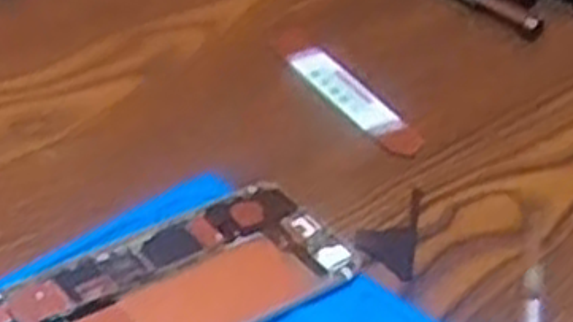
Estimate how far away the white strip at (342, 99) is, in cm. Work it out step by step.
Edge pixels: (279, 32), (417, 154)
Actual span ≈ 8.8 cm
Span in the image = √((417 − 279)² + (154 − 32)²) = 184 px
Focal length ≈ 1090 px
Depth = focal length × actual span / span in the image = 1090 × 8.8 / 184 = 52.1 cm
